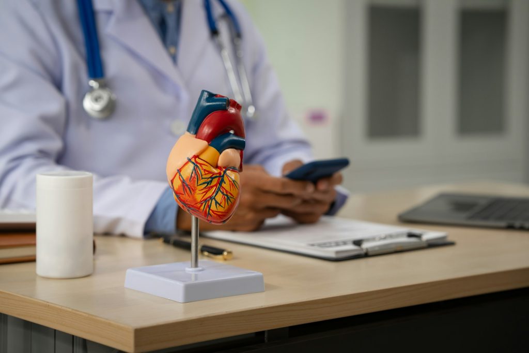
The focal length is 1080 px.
1. Is the anatomical heart model seen at [208, 159] small enough across to fit a 0.04 m opening?
no
2. What distance is there between the smartphone seen at [317, 170] and the anatomical heart model seen at [208, 159]? I need it in m. Round it.
Measured in 3D, the distance from the smartphone seen at [317, 170] to the anatomical heart model seen at [208, 159] is 0.3 m.
3. What's the biggest dimension of the clipboard seen at [334, 239]? I need it in m. Round it.
The length of the clipboard seen at [334, 239] is about 0.3 m.
4. Estimate the distance from the camera to the anatomical heart model seen at [208, 159]. I need it in m. Round it.
The camera sees the anatomical heart model seen at [208, 159] at a depth of 1.1 m.
